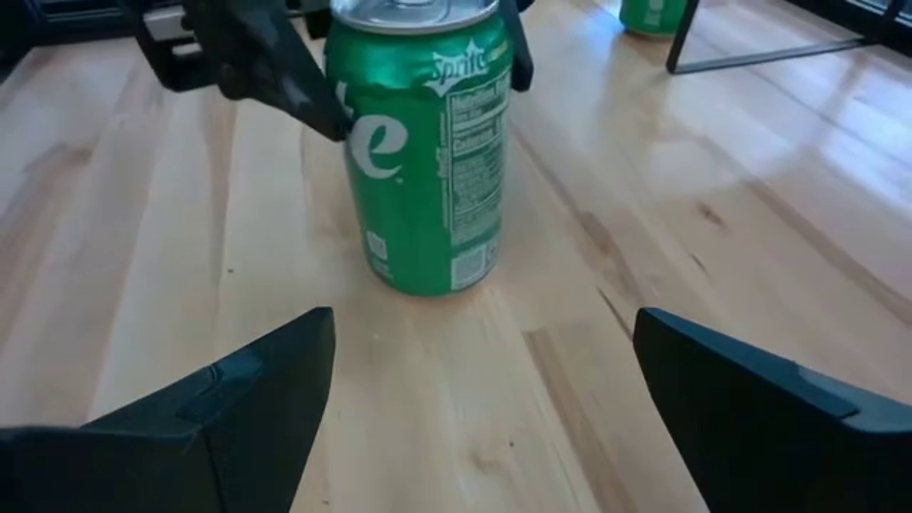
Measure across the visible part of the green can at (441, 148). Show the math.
Actual size ≈ 6.0 cm
Opposite edges: (345, 148), (505, 148)
Size in the image = 505 − 345 = 160 px
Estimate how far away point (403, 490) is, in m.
0.161
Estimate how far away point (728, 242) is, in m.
0.239
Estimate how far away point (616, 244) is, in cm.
24.0
